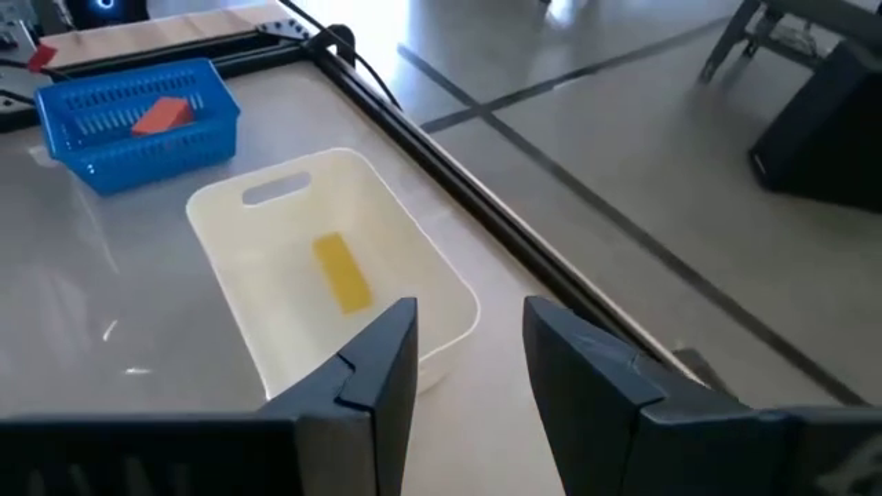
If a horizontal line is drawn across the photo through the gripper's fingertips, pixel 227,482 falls below it.
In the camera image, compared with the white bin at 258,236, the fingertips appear lower.
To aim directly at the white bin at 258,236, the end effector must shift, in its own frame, down.
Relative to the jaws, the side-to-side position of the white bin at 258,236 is 15.8 centimetres to the left.
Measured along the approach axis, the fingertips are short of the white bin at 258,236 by 25.0 centimetres.
